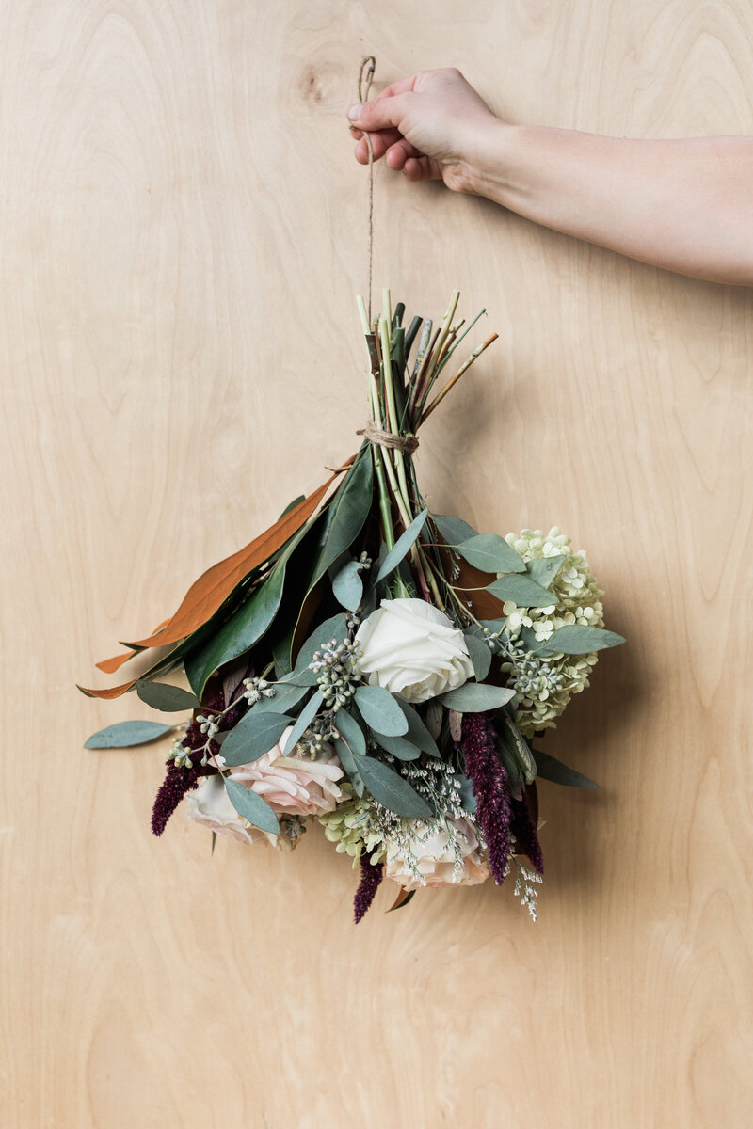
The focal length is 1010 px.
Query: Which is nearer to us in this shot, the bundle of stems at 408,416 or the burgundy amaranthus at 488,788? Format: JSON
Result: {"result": "burgundy amaranthus"}
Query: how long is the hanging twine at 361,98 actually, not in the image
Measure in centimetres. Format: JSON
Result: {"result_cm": 22.7}
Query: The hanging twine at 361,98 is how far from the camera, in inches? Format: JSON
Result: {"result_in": 33.6}
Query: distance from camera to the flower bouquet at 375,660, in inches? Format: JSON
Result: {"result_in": 26.0}
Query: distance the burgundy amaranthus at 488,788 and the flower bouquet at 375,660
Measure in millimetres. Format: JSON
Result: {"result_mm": 109}
